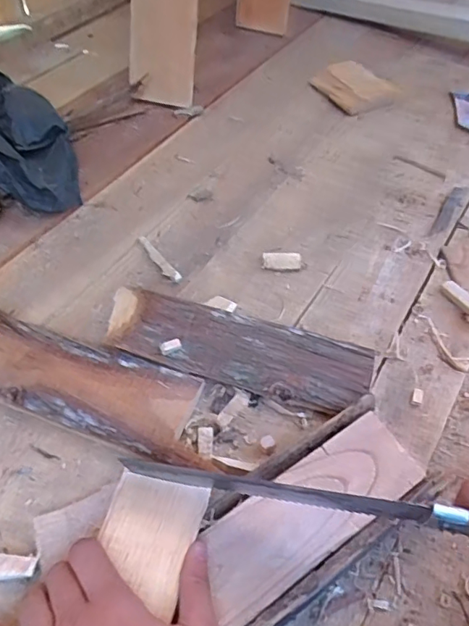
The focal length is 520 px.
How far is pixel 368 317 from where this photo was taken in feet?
1.72

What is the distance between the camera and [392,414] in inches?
18.14

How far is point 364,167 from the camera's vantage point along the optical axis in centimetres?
69.0

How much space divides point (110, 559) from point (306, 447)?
0.16m

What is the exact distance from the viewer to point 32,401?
0.45m

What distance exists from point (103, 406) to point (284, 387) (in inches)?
6.15

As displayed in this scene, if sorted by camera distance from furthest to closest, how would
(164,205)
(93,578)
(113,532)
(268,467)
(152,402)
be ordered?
(164,205) → (152,402) → (268,467) → (113,532) → (93,578)

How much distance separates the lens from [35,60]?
2.986 ft

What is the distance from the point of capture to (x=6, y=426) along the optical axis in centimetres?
45.5

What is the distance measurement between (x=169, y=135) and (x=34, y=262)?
0.28m

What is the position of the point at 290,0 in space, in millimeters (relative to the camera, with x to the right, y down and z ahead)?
(111, -617, 1033)

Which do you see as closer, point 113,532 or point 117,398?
point 113,532

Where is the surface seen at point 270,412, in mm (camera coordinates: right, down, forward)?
(32, 88, 458)

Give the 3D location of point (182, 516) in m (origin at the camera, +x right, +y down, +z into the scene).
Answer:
(-0.034, 0.131, 0.333)

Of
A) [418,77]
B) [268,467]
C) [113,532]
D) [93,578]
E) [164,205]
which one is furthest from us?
[418,77]

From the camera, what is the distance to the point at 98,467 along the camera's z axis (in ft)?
1.40

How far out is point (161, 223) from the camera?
62.7 cm

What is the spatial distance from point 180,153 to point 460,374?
0.46m

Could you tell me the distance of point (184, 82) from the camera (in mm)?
774

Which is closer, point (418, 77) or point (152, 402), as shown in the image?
point (152, 402)

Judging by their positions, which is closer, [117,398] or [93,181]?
[117,398]

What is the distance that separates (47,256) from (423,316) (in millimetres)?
413

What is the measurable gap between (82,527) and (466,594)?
283 mm
